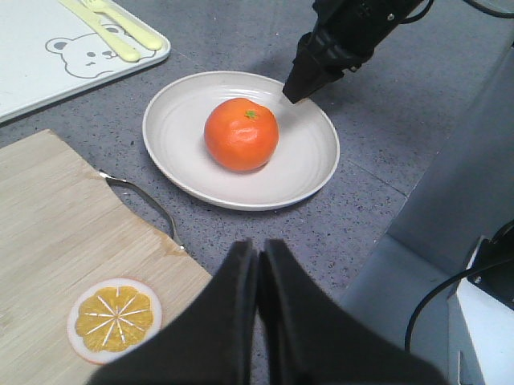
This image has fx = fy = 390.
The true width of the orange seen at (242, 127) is 69 mm.
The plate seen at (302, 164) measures 194 mm across.
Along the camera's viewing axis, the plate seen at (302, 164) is 412 mm out.
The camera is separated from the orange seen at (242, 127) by 356 mm.
